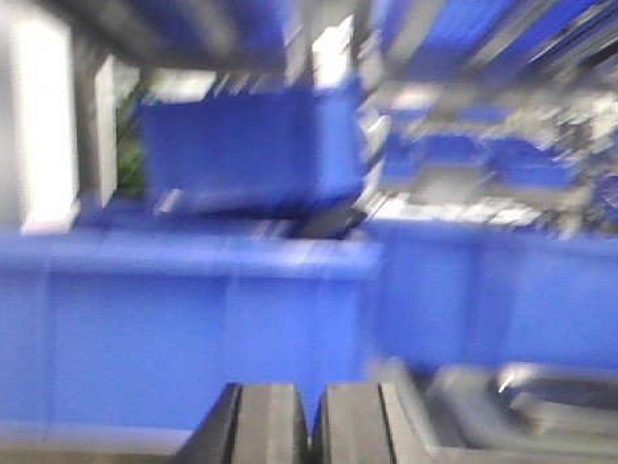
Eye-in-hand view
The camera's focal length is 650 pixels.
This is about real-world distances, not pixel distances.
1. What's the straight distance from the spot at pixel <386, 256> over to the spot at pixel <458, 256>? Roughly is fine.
Around 0.08m, point to point.
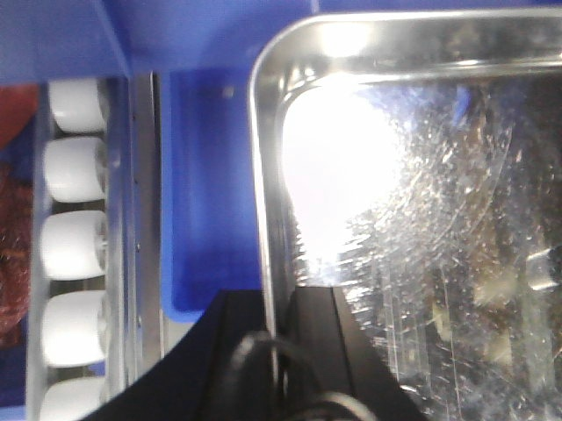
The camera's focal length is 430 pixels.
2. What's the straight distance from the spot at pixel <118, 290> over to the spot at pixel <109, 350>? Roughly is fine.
Around 0.03m, point to point.
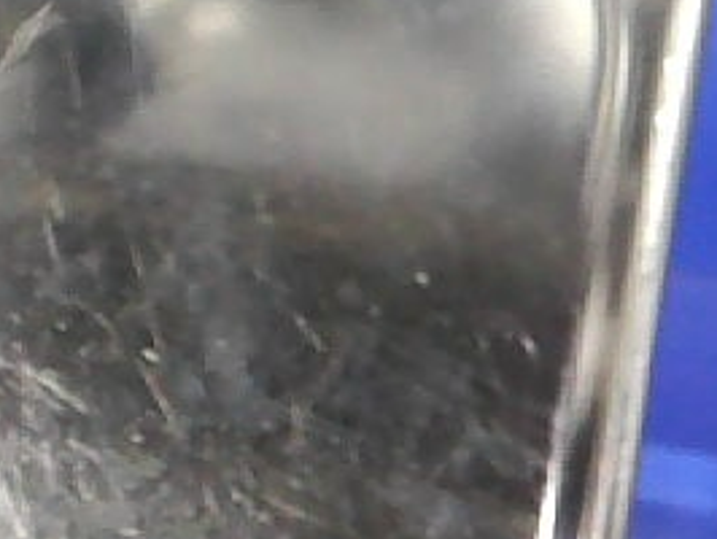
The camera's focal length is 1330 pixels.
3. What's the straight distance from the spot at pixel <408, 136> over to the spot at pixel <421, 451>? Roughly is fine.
Around 0.04m, point to point.
